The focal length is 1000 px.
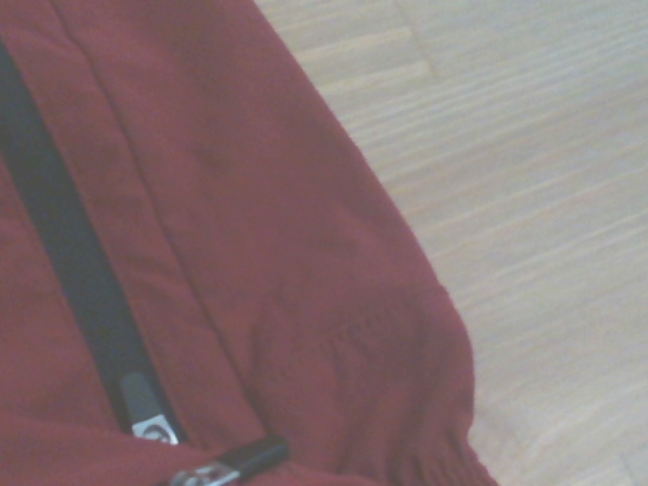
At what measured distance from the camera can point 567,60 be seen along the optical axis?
0.253 meters

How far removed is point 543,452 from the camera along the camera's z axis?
0.212m

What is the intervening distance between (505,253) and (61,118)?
10.2 cm

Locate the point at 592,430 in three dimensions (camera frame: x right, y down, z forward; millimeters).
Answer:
(59, 41, 217)

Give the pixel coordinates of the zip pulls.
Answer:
(194, 476)

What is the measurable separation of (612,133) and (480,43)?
0.130 ft

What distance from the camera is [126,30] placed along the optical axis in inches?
9.00

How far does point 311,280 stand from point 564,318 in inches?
2.36

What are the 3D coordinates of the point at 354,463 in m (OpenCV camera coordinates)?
(0.006, 0.044, 0.199)

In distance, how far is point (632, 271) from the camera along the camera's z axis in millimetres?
234

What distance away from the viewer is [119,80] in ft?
0.728

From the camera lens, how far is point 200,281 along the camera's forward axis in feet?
0.684

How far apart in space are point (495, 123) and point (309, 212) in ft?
0.183

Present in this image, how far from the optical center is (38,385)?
7.65 inches

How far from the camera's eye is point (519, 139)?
24.1 centimetres
